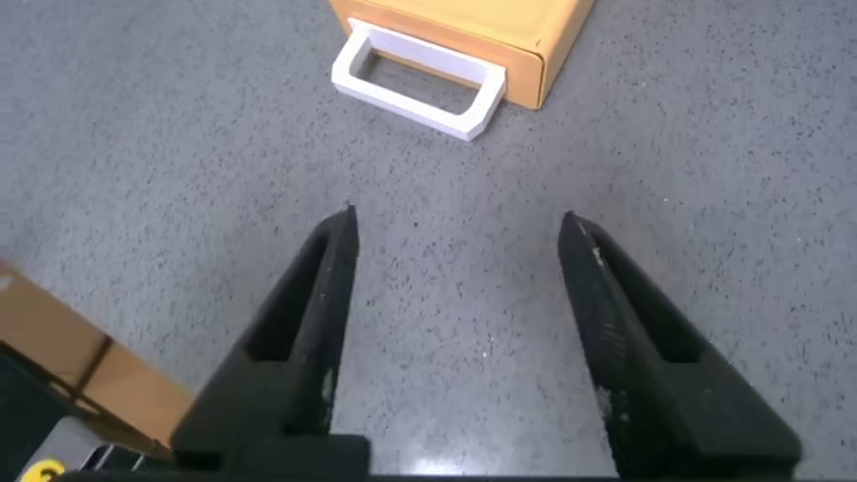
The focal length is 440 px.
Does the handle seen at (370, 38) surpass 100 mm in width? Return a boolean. false
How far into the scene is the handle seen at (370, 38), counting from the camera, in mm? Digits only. 387
